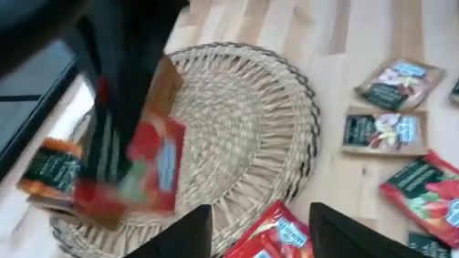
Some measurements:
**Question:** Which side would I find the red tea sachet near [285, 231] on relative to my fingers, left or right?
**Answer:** For the red tea sachet near [285, 231], it's right.

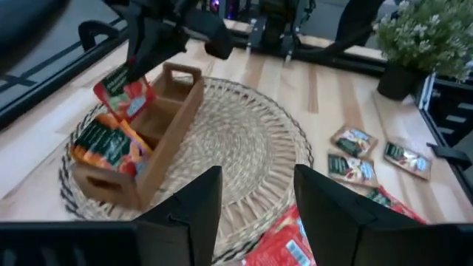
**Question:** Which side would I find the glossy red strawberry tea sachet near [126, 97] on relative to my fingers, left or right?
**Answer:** For the glossy red strawberry tea sachet near [126, 97], it's left.

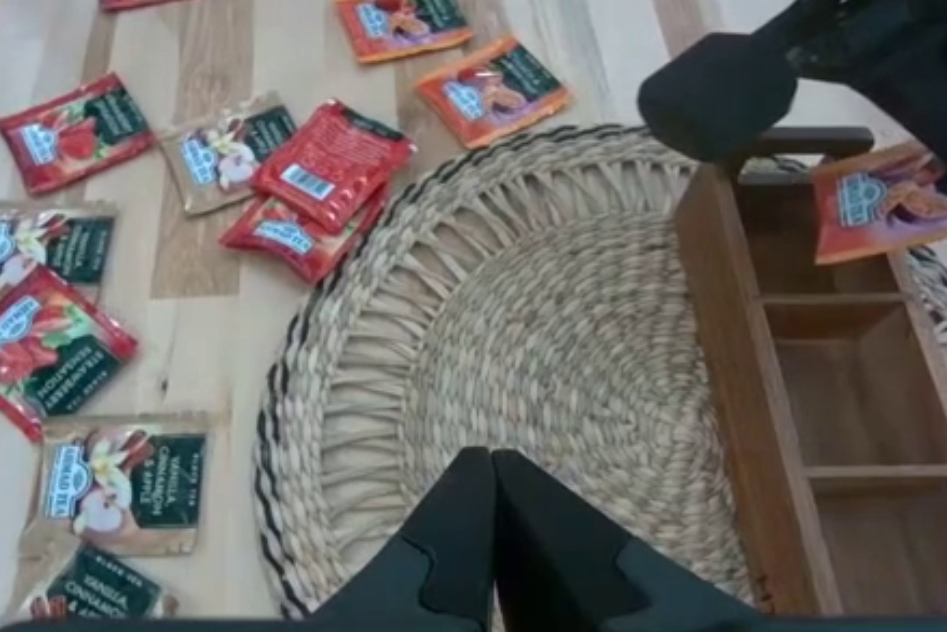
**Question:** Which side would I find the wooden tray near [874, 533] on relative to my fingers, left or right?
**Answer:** For the wooden tray near [874, 533], it's right.

